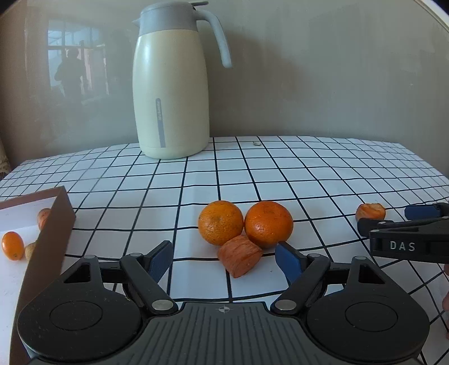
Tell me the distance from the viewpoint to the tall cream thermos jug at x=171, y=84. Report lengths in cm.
27.8 cm.
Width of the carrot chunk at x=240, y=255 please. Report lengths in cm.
2.8 cm, roughly.
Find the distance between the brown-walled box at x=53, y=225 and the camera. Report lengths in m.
About 0.153 m.
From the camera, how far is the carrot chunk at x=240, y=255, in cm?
Roughly 14.9 cm from the viewpoint.
